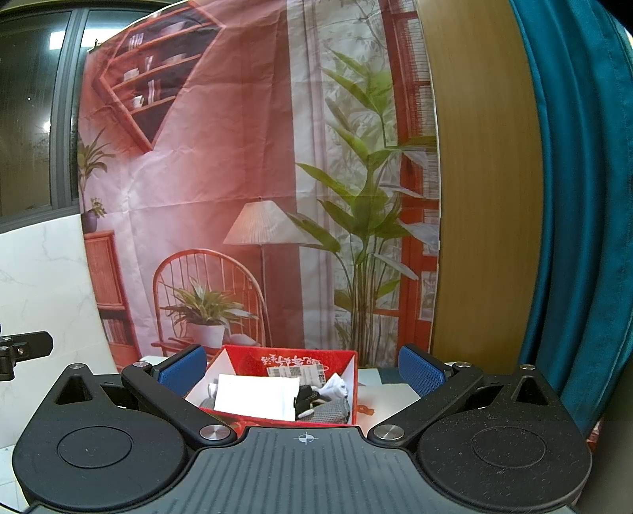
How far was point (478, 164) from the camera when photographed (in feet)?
2.080

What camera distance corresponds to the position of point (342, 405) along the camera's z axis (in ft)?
1.460

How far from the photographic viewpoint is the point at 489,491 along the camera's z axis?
3.4 centimetres

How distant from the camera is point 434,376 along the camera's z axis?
95mm

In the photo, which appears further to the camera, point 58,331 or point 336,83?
point 58,331

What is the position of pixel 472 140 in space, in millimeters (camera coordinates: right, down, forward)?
(438, -352, 625)

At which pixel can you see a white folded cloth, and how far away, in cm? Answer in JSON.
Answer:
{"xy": [257, 397], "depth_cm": 51.3}

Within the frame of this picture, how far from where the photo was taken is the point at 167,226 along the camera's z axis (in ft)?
2.853

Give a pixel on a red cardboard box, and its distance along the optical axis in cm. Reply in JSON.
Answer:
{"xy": [245, 358], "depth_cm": 67.0}

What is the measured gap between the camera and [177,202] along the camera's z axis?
0.844m

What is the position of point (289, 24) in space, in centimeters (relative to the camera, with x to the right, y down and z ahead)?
(-4.4, -73.7, 63.5)

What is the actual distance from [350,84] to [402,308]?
25.75 inches

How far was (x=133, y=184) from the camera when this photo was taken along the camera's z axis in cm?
84.8

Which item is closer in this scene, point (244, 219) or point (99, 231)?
point (244, 219)

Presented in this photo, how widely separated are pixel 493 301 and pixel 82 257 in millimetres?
1585

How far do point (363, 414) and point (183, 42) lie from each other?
1194 mm

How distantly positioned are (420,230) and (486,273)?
0.223 metres

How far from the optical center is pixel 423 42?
0.600 meters

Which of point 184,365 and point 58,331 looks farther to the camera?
point 58,331

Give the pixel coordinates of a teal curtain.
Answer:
[573, 197]
